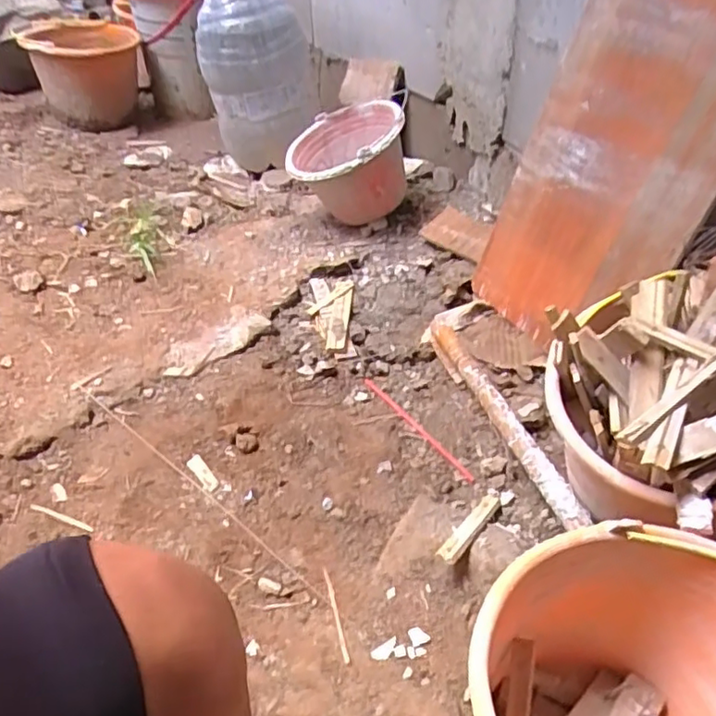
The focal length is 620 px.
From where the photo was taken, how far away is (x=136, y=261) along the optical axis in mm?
1276

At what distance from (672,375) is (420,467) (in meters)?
0.37

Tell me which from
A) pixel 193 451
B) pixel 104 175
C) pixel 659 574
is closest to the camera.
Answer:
pixel 659 574

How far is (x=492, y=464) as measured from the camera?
0.90 m

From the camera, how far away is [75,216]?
145.3 cm

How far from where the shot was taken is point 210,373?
3.349ft

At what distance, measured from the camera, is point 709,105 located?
0.77 meters

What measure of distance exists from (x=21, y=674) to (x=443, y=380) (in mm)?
838

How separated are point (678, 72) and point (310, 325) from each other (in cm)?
66.4

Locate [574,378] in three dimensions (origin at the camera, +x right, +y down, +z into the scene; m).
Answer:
(0.255, 0.025, 0.731)

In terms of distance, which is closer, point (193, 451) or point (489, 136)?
point (193, 451)

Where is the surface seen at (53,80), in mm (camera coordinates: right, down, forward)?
(-887, -808, 1794)

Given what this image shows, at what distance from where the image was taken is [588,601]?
599 millimetres

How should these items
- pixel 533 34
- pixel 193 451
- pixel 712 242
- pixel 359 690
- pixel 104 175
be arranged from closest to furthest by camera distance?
pixel 359 690, pixel 712 242, pixel 193 451, pixel 533 34, pixel 104 175

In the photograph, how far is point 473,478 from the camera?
891mm

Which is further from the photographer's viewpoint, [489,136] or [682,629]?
[489,136]

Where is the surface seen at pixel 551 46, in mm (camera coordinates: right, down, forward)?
(337, -541, 1087)

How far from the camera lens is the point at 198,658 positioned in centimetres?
28.0

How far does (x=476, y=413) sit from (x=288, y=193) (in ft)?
2.83

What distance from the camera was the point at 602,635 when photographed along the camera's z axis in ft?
2.07

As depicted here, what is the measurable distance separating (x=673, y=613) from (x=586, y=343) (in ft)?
0.94

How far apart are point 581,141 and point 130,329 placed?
0.81 meters
